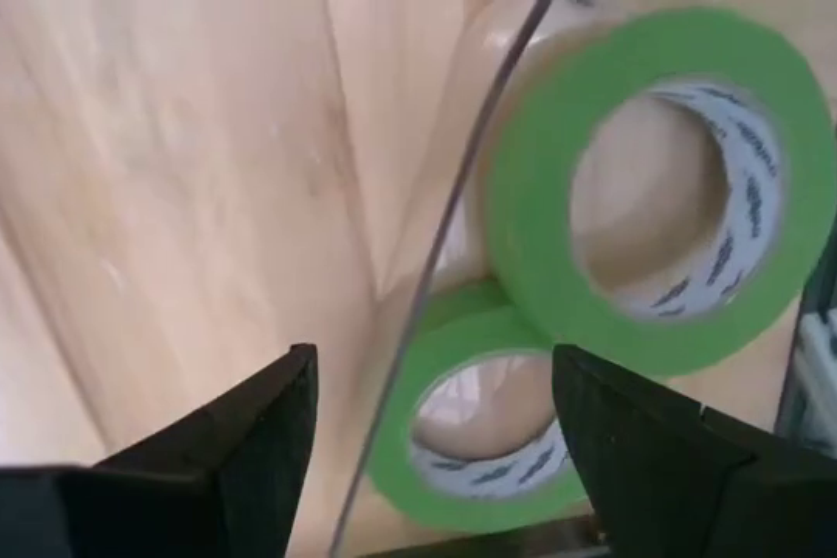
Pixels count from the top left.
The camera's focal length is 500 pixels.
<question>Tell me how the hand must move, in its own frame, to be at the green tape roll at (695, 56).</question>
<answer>8.3 centimetres right, 6.9 centimetres up, 7.2 centimetres forward</answer>
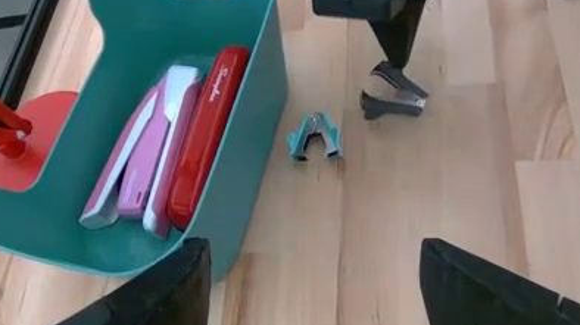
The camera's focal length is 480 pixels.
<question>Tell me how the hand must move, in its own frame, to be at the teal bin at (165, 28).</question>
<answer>12.2 centimetres left, 3.7 centimetres up, 39.9 centimetres forward</answer>
